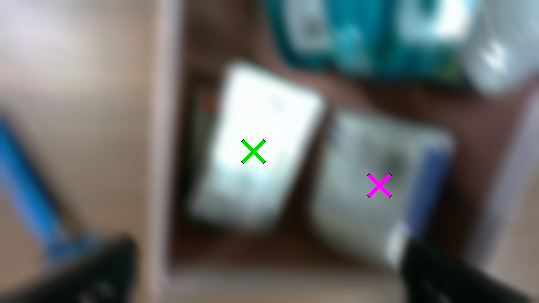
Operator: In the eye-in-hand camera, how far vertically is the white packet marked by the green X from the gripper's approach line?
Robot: up 0.5 centimeters
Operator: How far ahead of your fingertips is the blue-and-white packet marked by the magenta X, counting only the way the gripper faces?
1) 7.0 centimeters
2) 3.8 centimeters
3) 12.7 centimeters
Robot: 1)
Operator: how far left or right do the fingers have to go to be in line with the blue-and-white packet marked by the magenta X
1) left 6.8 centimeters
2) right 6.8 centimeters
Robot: 2)
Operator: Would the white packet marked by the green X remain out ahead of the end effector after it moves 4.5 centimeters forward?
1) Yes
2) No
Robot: 1)
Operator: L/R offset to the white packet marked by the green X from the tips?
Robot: left 0.8 centimeters
